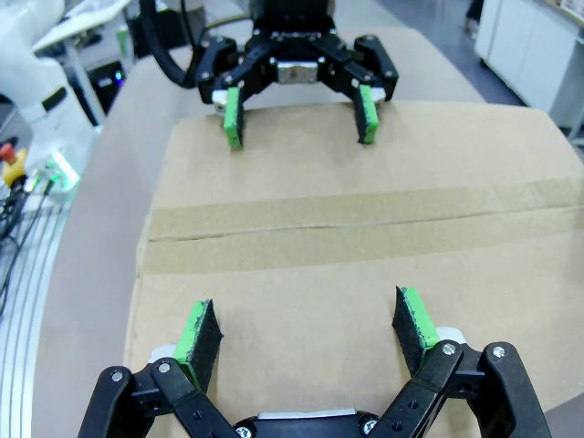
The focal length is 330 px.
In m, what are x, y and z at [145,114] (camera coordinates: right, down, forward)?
(-0.225, -0.171, 0.456)

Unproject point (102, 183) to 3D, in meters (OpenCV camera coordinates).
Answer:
(-0.241, -0.054, 0.373)

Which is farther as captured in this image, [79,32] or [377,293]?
[79,32]

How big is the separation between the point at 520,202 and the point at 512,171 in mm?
28

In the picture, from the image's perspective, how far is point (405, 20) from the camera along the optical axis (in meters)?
2.660

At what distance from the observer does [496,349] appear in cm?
8.5

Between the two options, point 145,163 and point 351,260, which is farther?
point 145,163

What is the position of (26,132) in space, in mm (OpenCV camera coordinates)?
(-2215, -779, 2057)

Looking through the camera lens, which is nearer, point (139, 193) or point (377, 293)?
point (377, 293)

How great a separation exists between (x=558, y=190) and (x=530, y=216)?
5.0 cm

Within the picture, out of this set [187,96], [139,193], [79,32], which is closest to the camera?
[139,193]

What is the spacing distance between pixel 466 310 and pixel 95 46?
4.145m

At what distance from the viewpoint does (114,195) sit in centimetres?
35.9

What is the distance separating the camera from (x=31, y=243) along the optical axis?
504 mm

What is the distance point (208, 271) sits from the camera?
0.170m

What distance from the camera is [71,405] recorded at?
218 millimetres

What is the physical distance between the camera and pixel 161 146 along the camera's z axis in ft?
1.326

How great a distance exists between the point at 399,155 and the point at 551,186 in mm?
121

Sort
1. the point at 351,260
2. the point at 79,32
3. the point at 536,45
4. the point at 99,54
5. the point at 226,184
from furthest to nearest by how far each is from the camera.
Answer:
the point at 99,54, the point at 536,45, the point at 79,32, the point at 226,184, the point at 351,260

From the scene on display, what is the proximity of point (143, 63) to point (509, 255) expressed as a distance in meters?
0.686

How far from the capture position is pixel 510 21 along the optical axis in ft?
5.322

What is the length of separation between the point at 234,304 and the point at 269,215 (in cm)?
5.6

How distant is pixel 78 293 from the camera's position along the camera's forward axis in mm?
286
